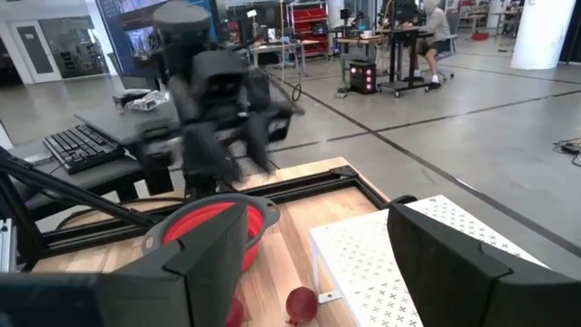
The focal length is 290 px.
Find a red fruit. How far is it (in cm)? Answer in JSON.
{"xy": [301, 301], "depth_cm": 42.1}
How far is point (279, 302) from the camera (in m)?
0.469
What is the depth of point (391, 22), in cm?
434.6
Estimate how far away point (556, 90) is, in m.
4.173
